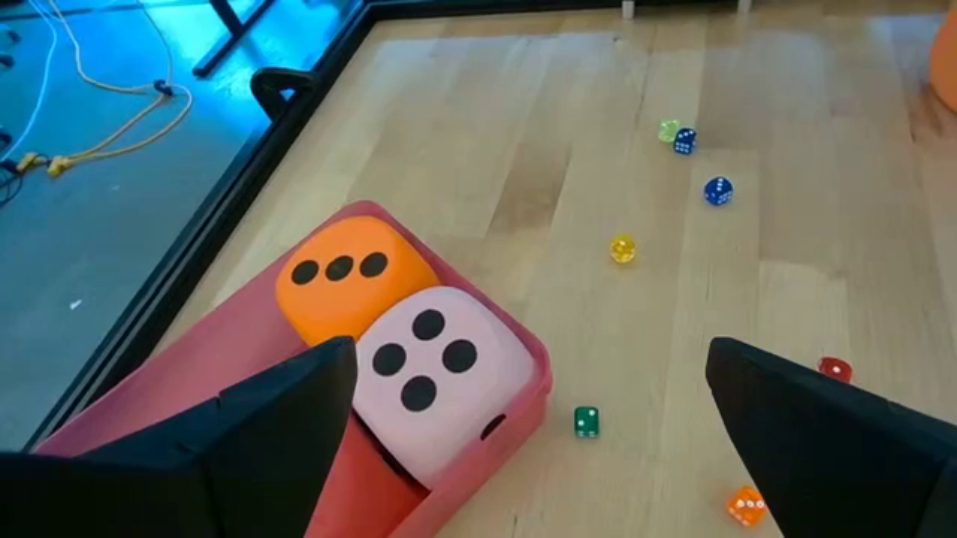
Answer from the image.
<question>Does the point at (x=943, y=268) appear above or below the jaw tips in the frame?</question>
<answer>In the frame, the point at (x=943, y=268) is above the jaw tips.</answer>
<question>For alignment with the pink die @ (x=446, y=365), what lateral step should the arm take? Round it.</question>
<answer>Compared with the fingertips, the pink die @ (x=446, y=365) sits off to the side by 3 cm to the left.</answer>
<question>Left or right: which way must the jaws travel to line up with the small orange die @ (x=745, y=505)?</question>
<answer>The small orange die @ (x=745, y=505) lies to the gripper's right.</answer>
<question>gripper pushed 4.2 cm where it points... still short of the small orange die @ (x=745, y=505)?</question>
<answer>Yes.</answer>
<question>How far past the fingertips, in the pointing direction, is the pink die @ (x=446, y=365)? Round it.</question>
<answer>The remaining forward travel before the fingers are even with the pink die @ (x=446, y=365) is 11 cm.</answer>
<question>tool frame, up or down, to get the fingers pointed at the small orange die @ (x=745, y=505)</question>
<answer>To aim directly at the small orange die @ (x=745, y=505), the end effector must shift, in its own frame, down.</answer>
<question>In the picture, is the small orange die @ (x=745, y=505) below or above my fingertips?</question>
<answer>In the picture, the small orange die @ (x=745, y=505) is below the fingertips.</answer>
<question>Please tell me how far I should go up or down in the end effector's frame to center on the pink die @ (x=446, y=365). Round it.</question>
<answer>For the arm to point straight at the pink die @ (x=446, y=365), its up/down shift in the tool frame is 7 cm down.</answer>
